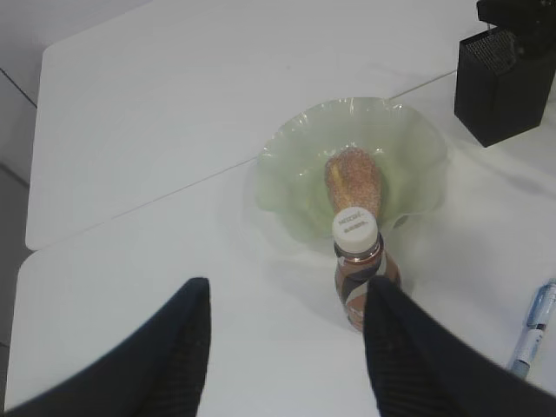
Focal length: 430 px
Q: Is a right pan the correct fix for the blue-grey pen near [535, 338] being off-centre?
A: yes
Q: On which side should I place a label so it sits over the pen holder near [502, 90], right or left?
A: right
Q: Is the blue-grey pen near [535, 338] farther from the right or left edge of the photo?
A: left
